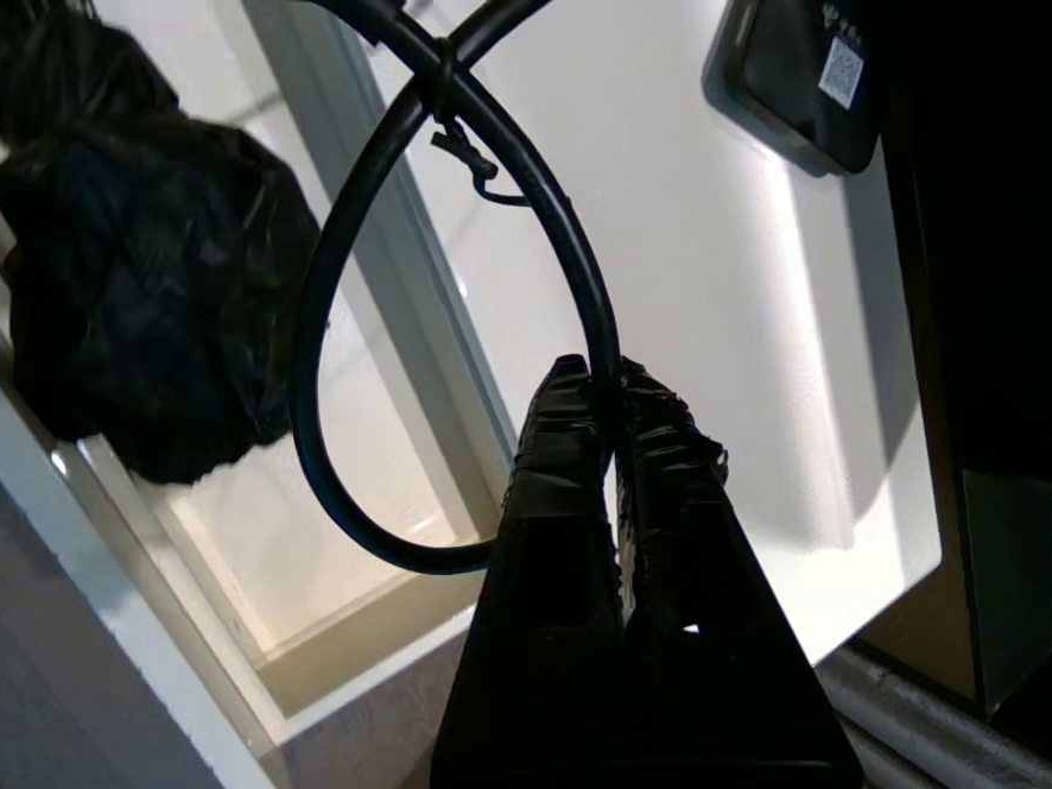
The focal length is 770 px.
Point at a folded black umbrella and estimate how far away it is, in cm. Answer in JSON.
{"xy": [135, 286], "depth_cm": 32.6}
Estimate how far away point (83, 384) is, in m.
0.328
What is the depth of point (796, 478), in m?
0.493
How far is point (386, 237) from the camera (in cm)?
44.4
